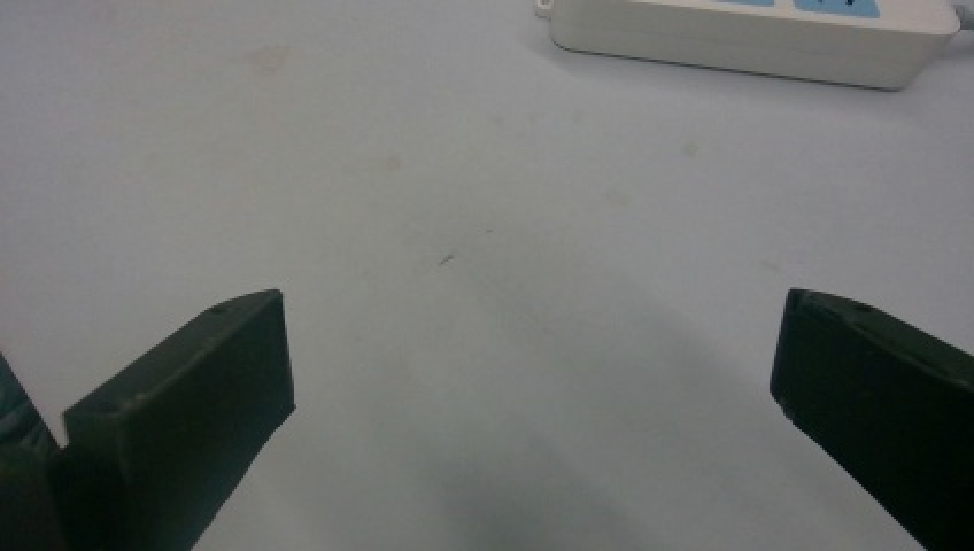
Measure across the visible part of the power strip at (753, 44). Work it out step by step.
Physical span ~ 15.8 cm
Edge pixels: (559, 44), (942, 44)
Apparent span = 942 - 559 = 383 px
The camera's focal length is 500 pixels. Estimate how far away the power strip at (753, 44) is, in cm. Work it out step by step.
Distance = focal length * physical span / apparent span = 500 * 15.8 / 383 = 20.6 cm
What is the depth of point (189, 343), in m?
0.07
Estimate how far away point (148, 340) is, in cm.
15.9
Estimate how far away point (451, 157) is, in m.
0.20
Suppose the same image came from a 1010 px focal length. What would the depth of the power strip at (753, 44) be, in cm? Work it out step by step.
Distance = focal length * physical span / apparent span = 1010 * 15.8 / 383 = 41.7 cm
